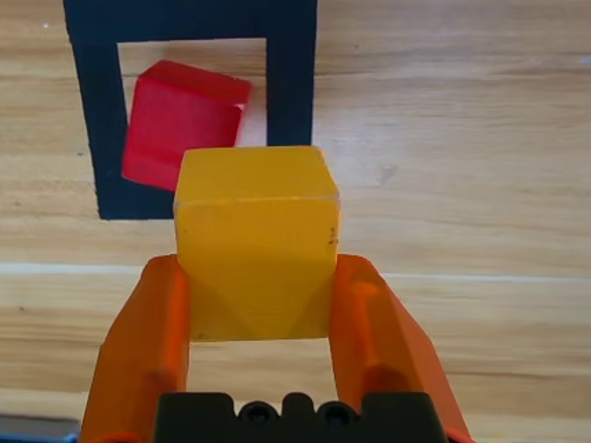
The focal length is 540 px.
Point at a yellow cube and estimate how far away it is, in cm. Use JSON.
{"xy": [256, 209], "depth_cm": 12.6}
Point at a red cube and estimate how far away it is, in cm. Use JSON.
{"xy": [188, 108], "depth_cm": 19.3}
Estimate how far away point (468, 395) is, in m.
0.297
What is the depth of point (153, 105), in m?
0.194
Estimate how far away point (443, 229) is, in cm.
25.1
